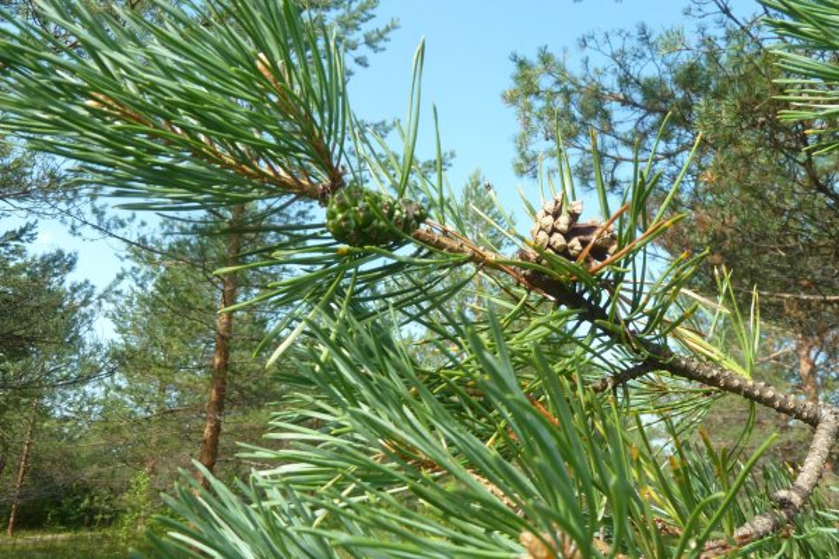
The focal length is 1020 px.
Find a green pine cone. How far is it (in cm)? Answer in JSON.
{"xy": [371, 217], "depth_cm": 39.4}
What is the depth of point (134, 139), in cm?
37.4
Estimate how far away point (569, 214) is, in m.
0.449
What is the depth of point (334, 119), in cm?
41.6
